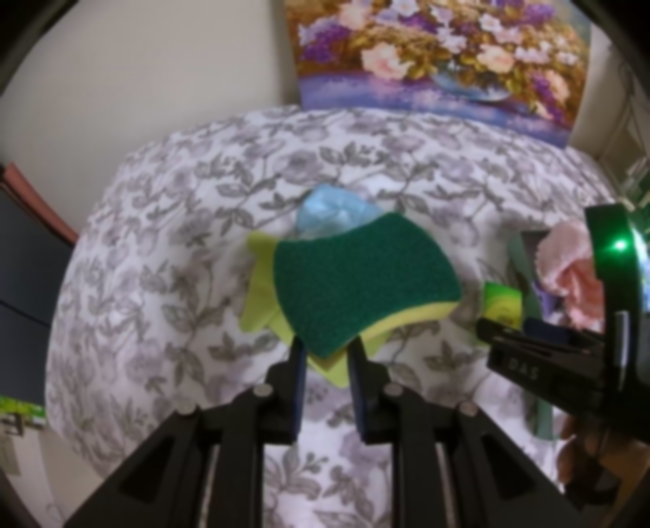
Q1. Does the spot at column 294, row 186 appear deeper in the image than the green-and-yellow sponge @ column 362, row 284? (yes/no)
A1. yes

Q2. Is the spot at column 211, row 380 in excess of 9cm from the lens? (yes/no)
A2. yes

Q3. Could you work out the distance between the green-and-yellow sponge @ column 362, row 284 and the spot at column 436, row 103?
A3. 41.9cm

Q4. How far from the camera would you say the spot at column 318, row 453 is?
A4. 18.1cm

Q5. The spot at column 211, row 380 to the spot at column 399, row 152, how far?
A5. 36.4cm

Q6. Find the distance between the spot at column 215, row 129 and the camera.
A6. 39.5cm

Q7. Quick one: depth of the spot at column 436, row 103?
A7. 32.9cm

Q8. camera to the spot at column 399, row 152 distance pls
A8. 30.7cm

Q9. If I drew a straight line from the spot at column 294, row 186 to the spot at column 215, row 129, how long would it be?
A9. 26.6cm

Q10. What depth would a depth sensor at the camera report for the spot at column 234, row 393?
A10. 20.9cm

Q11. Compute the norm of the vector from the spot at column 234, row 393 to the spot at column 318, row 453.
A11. 9.6cm

